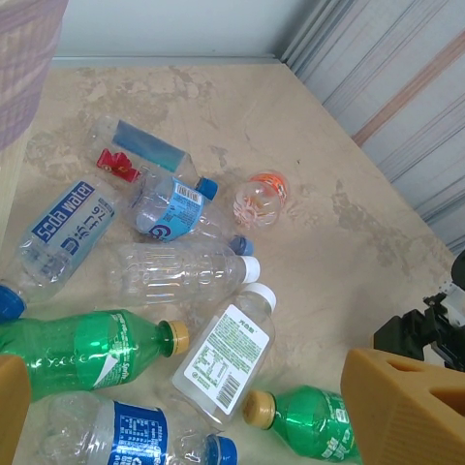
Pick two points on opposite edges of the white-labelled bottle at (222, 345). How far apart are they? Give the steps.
True size ≈ 6.5 cm
Edges: (201, 332), (259, 369)
Apparent size = √((259 - 201)² + (369 - 332)²) = 69 px
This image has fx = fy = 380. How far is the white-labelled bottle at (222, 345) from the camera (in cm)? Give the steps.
Distance = focal length · true size / apparent size = 380 · 6.5 / 69 = 35.8 cm
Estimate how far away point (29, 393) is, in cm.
9.7
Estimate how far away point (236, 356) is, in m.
0.351
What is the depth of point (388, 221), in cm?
67.1
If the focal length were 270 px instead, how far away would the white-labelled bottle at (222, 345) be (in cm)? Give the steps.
Distance = focal length · true size / apparent size = 270 · 6.5 / 69 = 25.4 cm
